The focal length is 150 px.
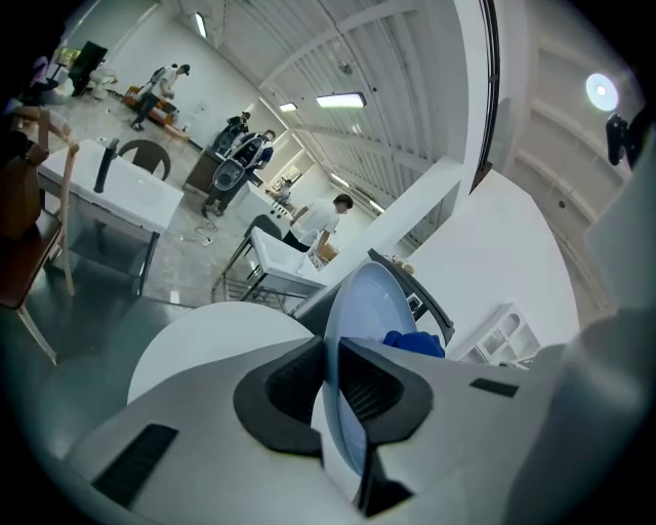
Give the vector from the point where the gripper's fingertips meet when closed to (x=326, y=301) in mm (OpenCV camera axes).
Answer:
(-15, 202, 835)

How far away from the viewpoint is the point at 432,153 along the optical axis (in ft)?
5.258

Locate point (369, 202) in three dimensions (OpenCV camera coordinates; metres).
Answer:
(1.291, -1.807, 4.518)

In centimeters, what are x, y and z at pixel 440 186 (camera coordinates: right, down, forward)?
(108.4, -72.3, 121.3)

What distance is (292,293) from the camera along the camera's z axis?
1.275 metres

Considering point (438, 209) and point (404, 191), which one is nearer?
point (438, 209)

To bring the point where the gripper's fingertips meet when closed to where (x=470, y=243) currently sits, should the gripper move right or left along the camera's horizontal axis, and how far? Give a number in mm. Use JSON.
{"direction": "right", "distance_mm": 1934}

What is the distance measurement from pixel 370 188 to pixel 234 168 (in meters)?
3.598

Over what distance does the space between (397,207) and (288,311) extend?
149.0cm

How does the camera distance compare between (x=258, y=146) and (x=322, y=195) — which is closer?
(x=258, y=146)

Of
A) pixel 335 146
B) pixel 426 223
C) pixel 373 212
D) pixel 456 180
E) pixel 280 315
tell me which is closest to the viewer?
pixel 280 315

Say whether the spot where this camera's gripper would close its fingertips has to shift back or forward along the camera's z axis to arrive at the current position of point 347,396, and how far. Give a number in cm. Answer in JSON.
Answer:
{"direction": "back", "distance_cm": 2.7}

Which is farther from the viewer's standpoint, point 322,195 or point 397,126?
point 322,195

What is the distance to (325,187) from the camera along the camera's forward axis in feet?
16.760

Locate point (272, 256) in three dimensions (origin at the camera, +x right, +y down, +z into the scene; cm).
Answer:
(-39.0, -2.9, 105.4)

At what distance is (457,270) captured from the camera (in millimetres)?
1665

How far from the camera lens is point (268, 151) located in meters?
1.871

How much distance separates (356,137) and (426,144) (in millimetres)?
1672

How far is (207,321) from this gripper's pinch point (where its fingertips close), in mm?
271

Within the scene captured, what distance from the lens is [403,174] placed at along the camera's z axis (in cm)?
258.8

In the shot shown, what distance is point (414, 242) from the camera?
4.152 metres

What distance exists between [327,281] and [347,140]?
3.059 metres

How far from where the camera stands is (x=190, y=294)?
40.18 inches

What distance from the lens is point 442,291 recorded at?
169.3cm

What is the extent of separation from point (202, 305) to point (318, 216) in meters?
1.576

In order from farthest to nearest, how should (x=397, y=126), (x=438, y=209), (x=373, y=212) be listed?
(x=373, y=212)
(x=438, y=209)
(x=397, y=126)

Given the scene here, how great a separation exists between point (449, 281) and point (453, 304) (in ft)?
0.958
